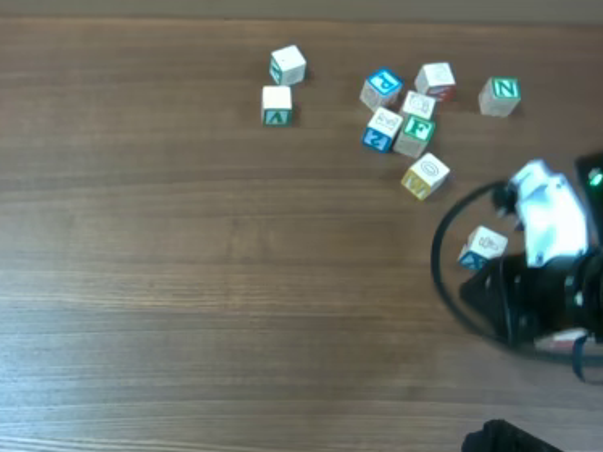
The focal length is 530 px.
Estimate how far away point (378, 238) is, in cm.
53.2
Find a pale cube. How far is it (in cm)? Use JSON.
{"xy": [426, 175], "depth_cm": 52.7}
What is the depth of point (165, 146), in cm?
57.8
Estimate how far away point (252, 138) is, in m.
0.582
